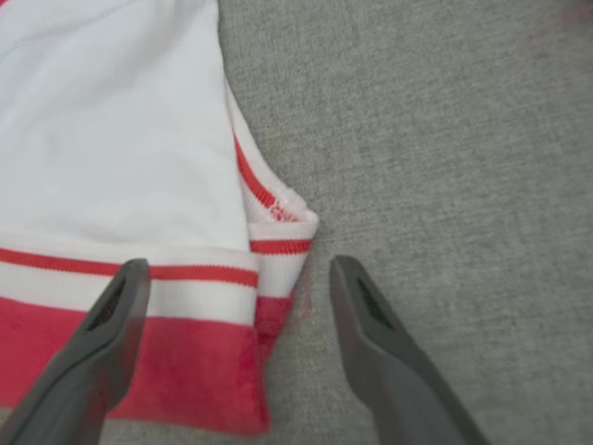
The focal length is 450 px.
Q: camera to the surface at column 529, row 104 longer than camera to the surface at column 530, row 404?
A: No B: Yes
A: B
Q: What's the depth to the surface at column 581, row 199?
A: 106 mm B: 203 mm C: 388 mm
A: A
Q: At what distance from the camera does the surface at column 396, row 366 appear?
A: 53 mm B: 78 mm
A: B
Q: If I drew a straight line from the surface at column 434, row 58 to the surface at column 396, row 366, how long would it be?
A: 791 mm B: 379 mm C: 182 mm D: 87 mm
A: D
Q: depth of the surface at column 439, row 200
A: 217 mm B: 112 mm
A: B
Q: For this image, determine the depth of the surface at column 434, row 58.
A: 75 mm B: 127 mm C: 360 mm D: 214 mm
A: B
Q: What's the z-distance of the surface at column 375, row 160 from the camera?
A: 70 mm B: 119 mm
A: B
